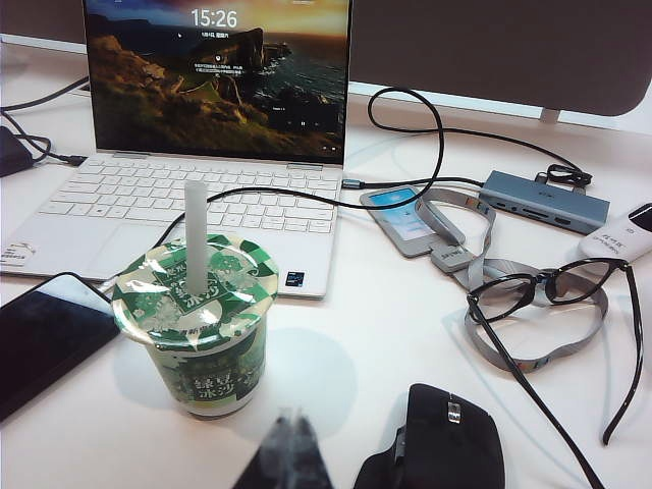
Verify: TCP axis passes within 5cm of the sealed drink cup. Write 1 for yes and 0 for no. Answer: 0
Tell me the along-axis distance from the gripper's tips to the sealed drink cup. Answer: 11.6cm.
